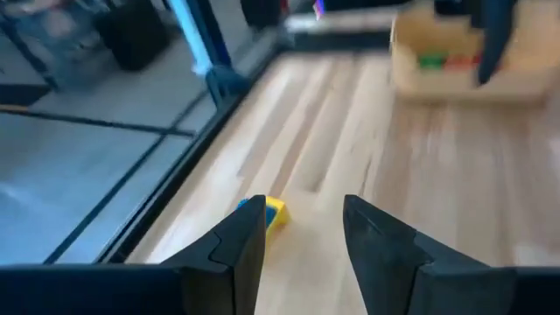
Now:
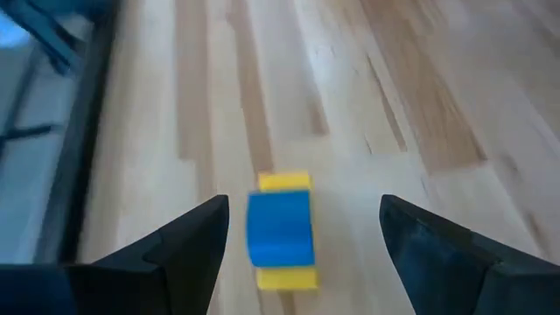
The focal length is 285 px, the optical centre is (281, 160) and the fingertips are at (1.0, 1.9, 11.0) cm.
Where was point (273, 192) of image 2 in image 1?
[269, 207]
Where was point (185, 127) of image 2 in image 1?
[249, 160]
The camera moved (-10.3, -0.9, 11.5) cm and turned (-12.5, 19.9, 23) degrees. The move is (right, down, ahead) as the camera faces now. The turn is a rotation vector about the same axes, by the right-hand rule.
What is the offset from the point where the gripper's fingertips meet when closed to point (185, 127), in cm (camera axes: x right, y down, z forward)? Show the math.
Match in image 1: (249, 160)
Lens distortion: small
Corrected for the turn = (249, 160) rotated by (12.5, -19.9, -23) degrees = (130, 130)
Shift in x = 130 - 185 = -55 px
Pixels from centre = 130 - 281 = -151 px
Depth = (focal length · move right - pixels from centre · move ahead) / shift = (285 · (-10.3) - (-151) · 11.5) / (-55) = (-2935.5 - (-1736.5)) / (-55) = -1199 / (-55) = 21.8 cm
Right of the camera = (x - centre x) · depth / focal length = (185 - 281) · 21.8 / 285 = -7.3 cm
Down from the camera = (y - centre y) · depth / focal length = (127 - 160) · 21.8 / 285 = -2.5 cm
From the fingertips = (right, down, depth) - fingertips = (-7.3, -2.5, 21.8) - (1.0, 1.9, 11.0) = (-8.3, -4.4, 10.8) cm
If I closed now, would that point be between the fingertips? no
